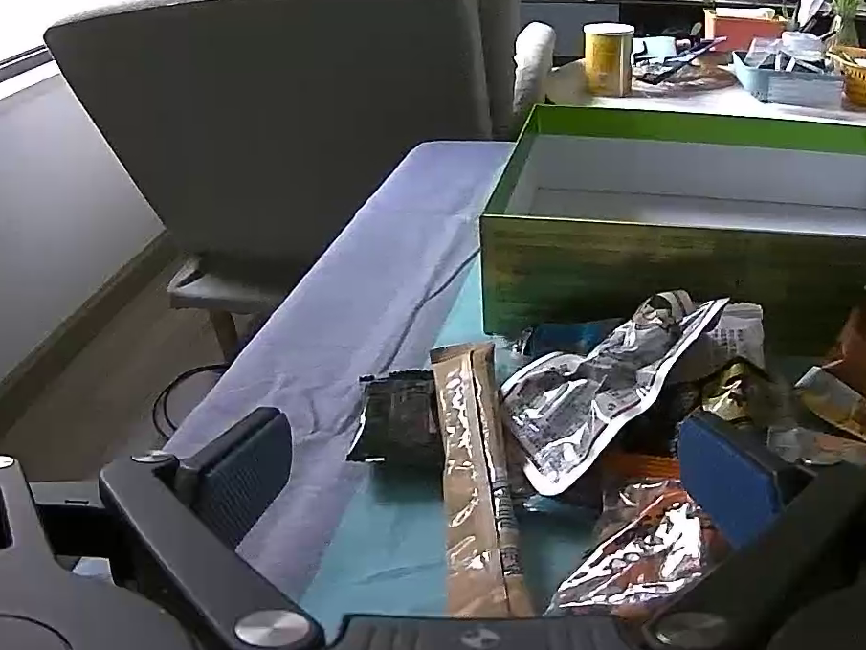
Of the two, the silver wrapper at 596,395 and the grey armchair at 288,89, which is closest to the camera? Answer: The silver wrapper
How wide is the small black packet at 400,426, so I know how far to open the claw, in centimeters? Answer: 3.5 centimeters
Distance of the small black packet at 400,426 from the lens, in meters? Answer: 0.295 meters
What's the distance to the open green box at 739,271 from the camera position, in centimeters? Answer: 33.3 centimeters
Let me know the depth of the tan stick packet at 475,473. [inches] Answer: 10.6 inches
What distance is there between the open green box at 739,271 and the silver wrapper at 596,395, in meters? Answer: 0.106 meters
